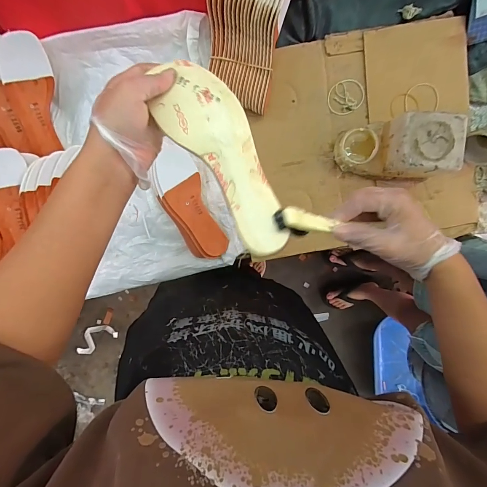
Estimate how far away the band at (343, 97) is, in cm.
64.6
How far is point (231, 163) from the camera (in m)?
0.31
